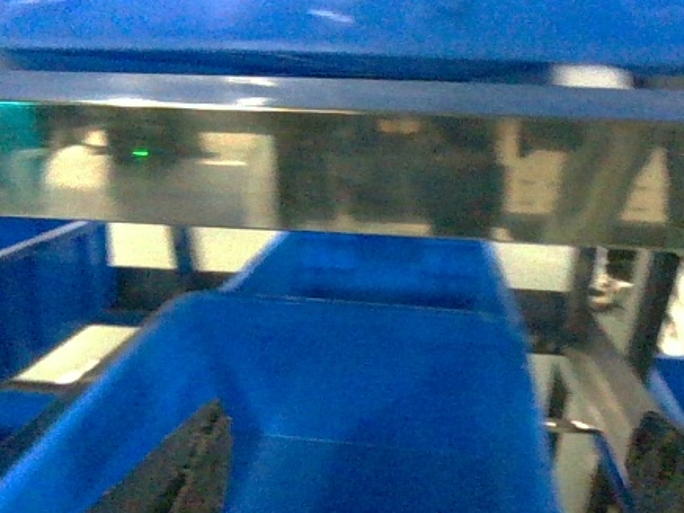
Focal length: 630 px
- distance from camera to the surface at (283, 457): 63.2 centimeters.
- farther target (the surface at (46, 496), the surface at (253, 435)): The surface at (253, 435).
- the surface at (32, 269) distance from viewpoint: 86.9 centimeters.
